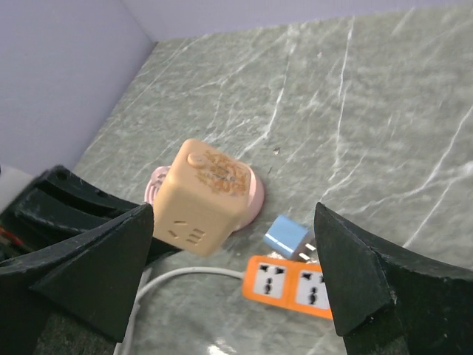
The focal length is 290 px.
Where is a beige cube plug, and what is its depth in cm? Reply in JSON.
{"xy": [201, 200], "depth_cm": 18.2}
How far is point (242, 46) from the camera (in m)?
0.611
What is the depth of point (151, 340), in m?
0.381
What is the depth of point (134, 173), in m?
0.571
